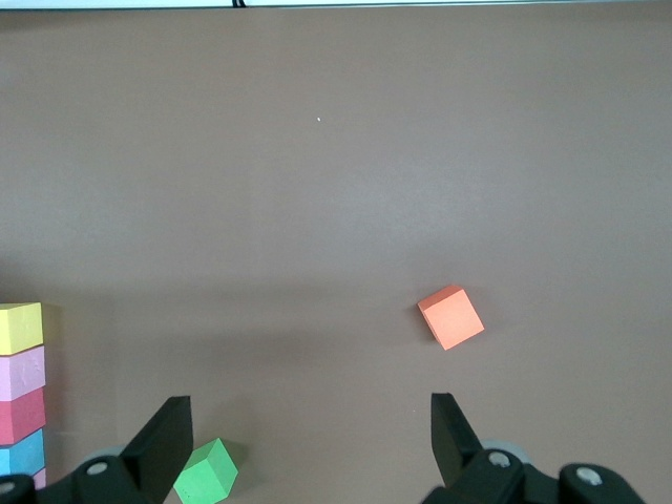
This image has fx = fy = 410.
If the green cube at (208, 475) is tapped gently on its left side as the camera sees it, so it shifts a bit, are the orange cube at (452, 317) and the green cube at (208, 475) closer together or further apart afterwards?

closer together

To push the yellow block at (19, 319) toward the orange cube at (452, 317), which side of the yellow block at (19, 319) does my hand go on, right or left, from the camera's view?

left

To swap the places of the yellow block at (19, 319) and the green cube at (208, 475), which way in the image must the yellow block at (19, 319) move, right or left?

right

